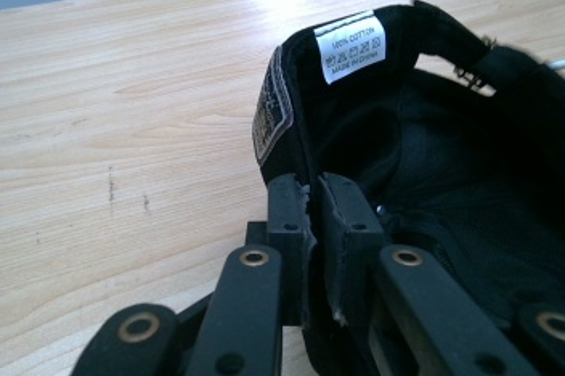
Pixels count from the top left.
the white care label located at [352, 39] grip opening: 2.4 centimeters.
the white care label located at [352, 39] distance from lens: 15.6 centimeters.
